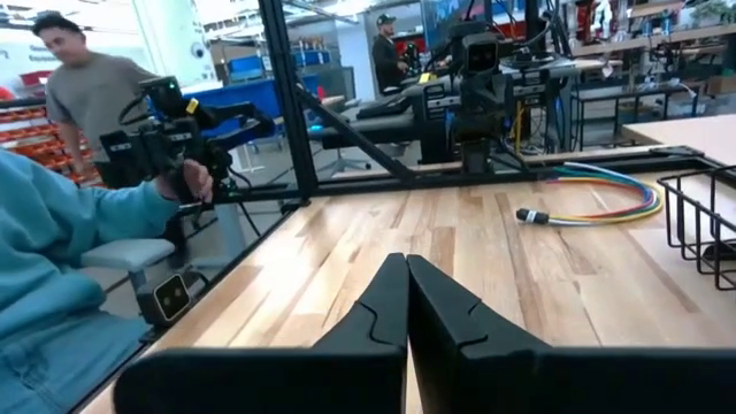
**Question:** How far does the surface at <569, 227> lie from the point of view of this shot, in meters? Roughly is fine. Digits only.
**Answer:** 0.48

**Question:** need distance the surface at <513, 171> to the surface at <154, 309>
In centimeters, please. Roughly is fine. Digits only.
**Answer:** 61

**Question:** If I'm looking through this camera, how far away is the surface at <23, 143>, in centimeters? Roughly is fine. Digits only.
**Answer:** 307

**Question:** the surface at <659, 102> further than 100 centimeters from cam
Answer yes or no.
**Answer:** Yes

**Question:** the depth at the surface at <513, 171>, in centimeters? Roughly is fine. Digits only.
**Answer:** 69

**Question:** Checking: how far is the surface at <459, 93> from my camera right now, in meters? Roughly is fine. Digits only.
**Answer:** 0.55

